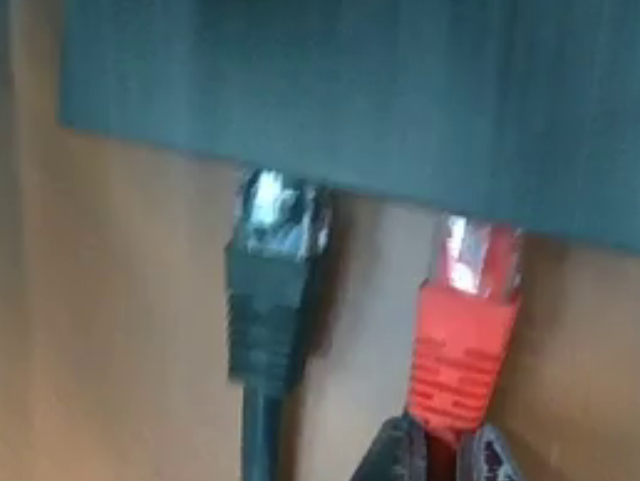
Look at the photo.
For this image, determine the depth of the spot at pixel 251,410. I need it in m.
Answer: Maybe 0.157 metres.
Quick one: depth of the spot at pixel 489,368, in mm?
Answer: Roughly 135 millimetres from the viewpoint.
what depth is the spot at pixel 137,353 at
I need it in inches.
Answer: It's about 6.8 inches away.
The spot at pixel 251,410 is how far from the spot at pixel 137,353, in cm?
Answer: About 2.6 centimetres.
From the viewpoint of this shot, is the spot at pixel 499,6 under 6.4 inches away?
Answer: Yes
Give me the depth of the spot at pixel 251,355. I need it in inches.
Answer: I'd estimate 6.0 inches.
